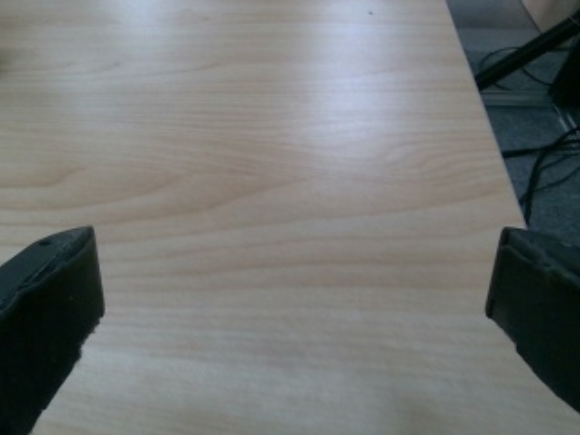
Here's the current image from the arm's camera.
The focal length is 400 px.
Q: Please verify whether the lens is less than 0.3 m from the spot at x=327, y=254.
A: yes
Q: distance camera the spot at x=475, y=321
A: 0.136 m
Q: Is the spot at x=160, y=131 further away from the camera than the spot at x=399, y=231?
A: yes
Q: The spot at x=269, y=245 or the spot at x=446, y=120, which one's closer?
A: the spot at x=269, y=245
